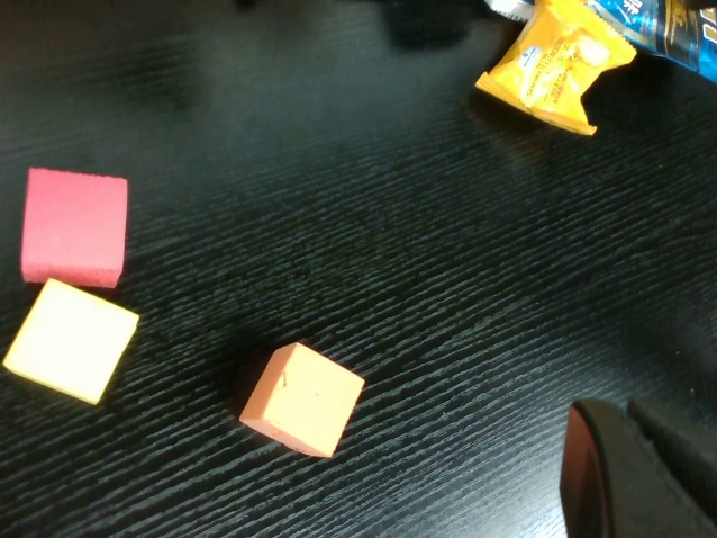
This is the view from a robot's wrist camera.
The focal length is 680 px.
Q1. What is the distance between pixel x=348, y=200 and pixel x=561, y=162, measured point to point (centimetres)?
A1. Straight line: 14.9cm.

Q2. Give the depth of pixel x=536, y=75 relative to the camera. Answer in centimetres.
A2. Close to 40.8cm.

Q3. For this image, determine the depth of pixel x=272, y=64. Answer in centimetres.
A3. Pixel x=272, y=64 sits about 36.3cm away.

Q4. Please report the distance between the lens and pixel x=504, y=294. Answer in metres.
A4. Its depth is about 0.384m.

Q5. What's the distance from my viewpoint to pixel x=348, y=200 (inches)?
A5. About 14.2in from the camera.

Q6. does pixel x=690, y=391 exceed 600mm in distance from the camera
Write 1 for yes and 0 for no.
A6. 0

